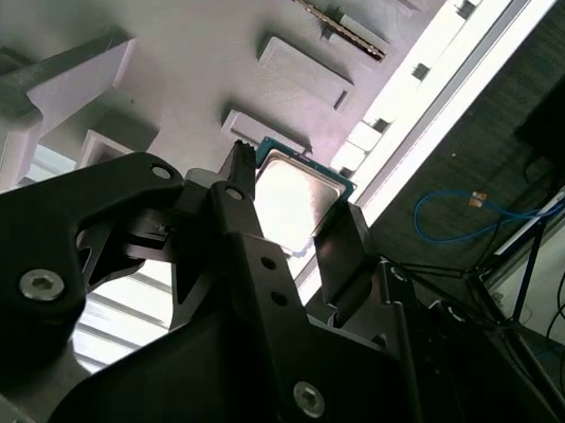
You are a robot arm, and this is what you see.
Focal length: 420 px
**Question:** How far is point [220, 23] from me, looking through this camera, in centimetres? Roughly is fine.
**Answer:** 24 centimetres.

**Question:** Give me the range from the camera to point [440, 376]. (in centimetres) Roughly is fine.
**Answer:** 9 centimetres.

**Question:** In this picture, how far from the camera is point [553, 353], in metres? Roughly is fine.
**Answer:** 1.46 metres.

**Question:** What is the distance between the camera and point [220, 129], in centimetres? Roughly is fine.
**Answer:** 27 centimetres.

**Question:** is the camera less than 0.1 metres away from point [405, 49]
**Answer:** No.

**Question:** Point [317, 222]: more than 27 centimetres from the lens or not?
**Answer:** No.

